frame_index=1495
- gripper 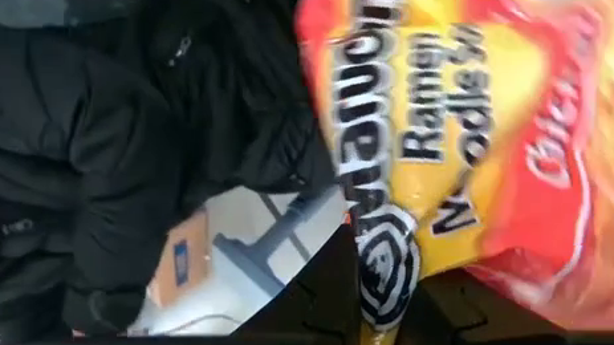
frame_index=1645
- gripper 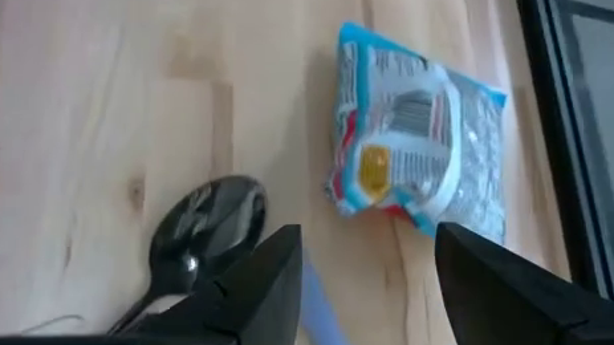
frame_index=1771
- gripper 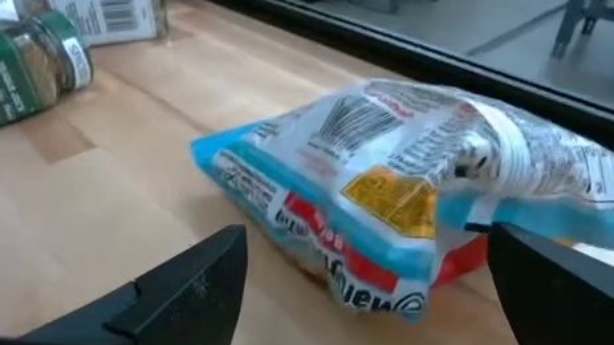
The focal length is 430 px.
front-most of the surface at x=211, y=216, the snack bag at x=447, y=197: snack bag at x=447, y=197
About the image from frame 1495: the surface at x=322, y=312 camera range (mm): 63
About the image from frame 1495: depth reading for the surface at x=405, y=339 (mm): 80
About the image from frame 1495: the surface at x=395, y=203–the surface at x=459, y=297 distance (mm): 19
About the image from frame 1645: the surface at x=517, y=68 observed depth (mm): 326
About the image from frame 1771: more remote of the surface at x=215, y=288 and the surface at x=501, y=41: surface at x=501, y=41
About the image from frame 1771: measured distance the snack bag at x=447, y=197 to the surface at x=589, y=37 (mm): 3115
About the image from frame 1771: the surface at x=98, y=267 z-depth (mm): 164
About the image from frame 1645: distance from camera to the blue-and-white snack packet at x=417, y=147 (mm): 210
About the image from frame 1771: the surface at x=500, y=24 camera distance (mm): 2756
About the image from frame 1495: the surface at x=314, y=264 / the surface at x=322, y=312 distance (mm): 18
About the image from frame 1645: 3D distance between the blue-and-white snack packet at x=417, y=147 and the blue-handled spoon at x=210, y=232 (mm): 112
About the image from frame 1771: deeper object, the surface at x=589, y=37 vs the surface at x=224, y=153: surface at x=589, y=37
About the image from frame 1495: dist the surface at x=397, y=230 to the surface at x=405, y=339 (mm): 23
